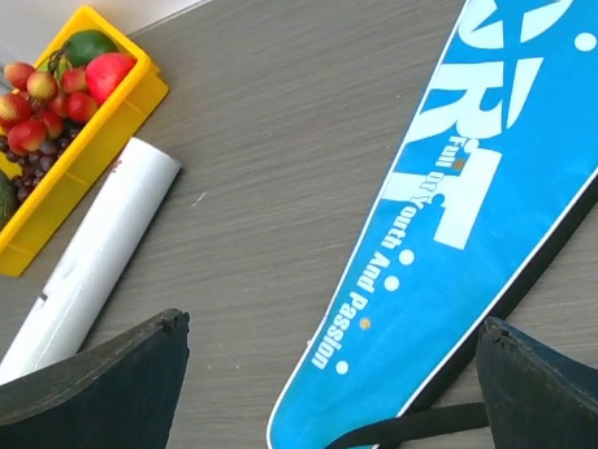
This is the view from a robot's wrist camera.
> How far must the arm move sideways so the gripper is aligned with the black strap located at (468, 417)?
9.6 centimeters to the right.
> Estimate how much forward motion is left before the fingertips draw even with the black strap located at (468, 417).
7.1 centimeters.
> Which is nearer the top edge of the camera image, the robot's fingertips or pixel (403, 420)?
The robot's fingertips.
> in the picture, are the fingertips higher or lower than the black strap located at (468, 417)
Higher.
